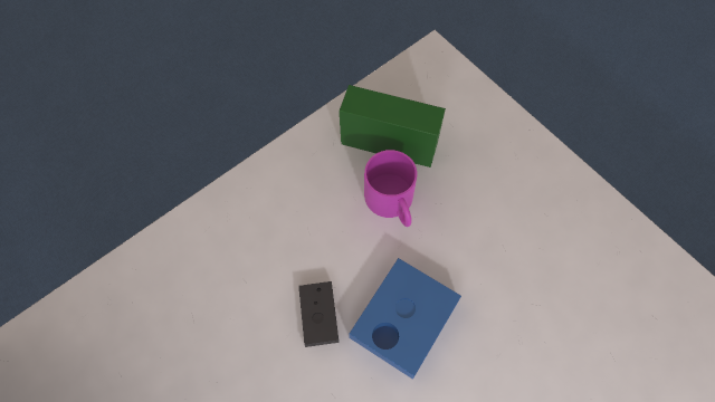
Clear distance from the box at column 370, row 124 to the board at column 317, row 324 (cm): 24.1
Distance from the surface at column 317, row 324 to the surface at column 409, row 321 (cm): 13.4
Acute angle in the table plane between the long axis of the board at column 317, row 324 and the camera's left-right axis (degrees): 82
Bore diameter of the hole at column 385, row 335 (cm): 3.9
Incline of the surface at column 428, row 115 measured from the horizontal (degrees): 0
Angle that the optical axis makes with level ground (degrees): 65
